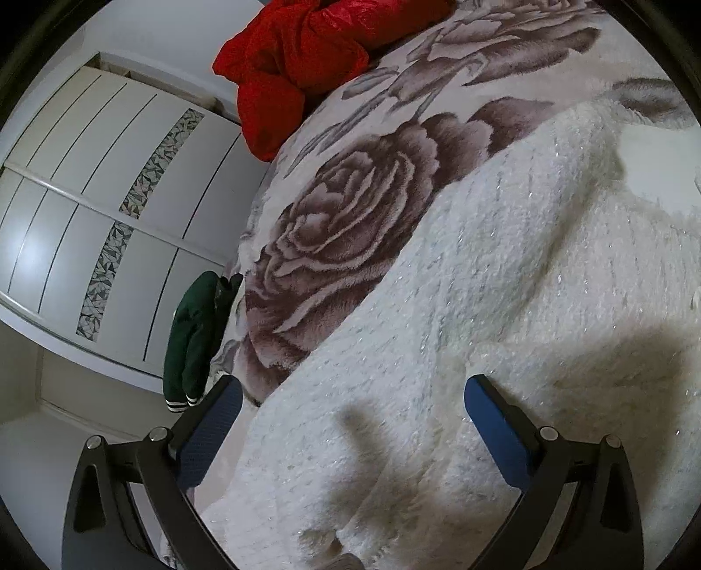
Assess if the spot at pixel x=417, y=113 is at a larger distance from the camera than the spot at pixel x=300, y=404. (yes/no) yes
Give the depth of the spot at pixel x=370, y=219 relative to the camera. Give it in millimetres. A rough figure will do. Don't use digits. two hundred eighty-three millimetres
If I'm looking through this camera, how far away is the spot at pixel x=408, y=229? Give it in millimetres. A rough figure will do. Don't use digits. two hundred thirty-six millimetres
